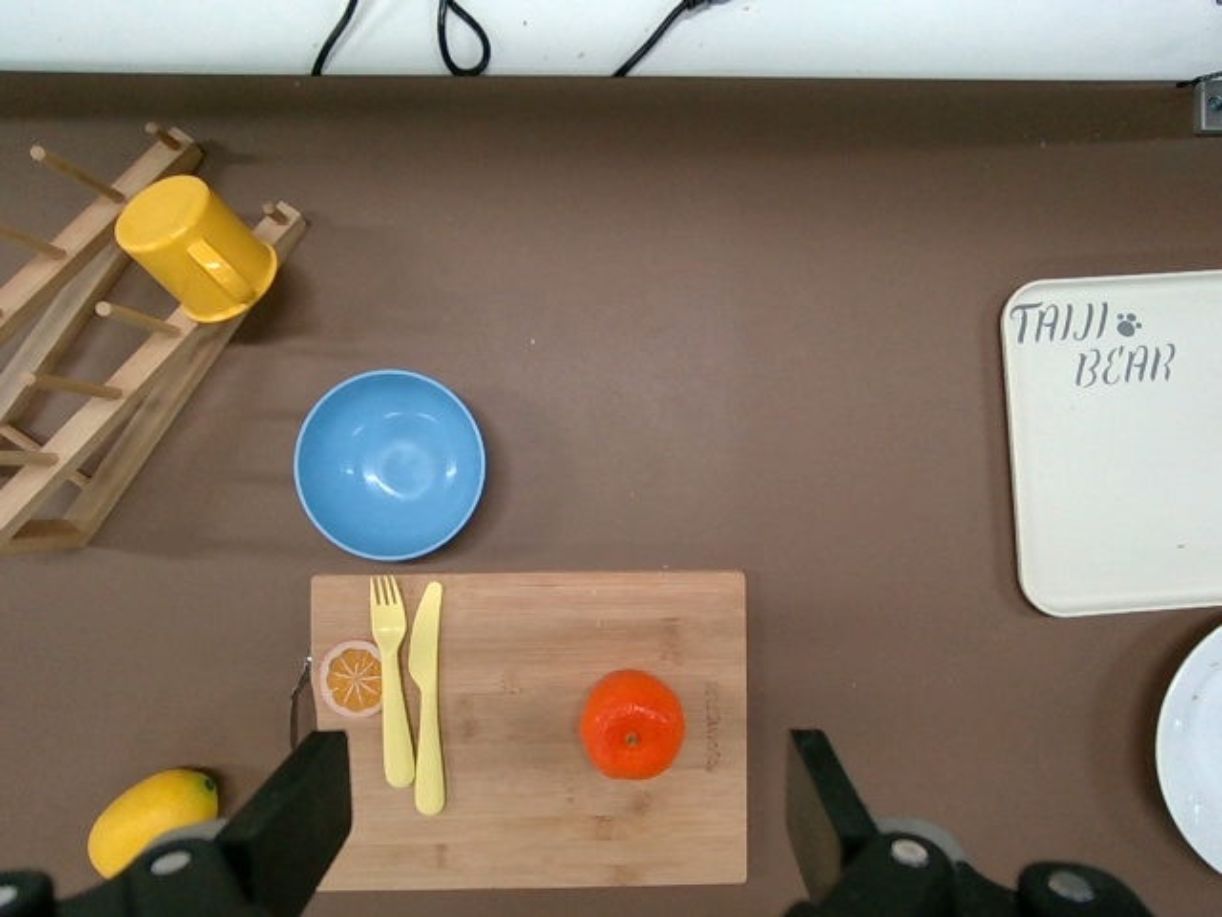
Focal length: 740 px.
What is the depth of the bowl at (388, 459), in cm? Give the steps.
Real size ≈ 13.5 cm
Edge pixels: (389, 369), (389, 560)
Apparent size = 560 - 369 = 191 px
Distance = focal length * real size / apparent size = 740 * 13.5 / 191 = 52.3 cm
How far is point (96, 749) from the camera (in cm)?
55.7
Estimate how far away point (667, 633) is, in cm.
55.7
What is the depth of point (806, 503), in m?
0.575
